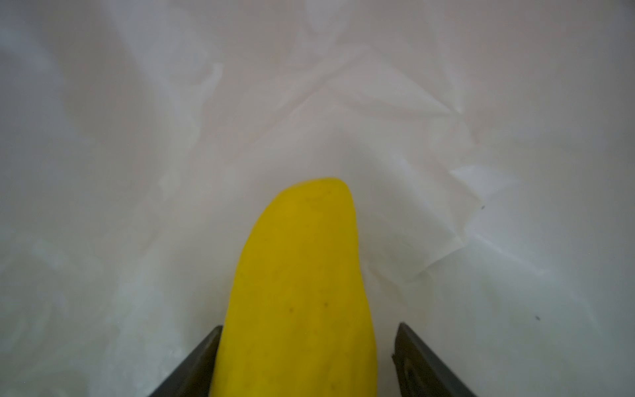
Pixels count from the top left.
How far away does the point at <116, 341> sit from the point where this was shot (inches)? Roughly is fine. 4 inches
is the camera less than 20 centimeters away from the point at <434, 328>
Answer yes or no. Yes
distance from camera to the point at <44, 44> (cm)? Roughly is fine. 21 centimeters
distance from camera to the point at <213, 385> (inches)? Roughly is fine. 3 inches
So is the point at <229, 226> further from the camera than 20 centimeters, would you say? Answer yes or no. No
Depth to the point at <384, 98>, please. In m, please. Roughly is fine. 0.18 meters
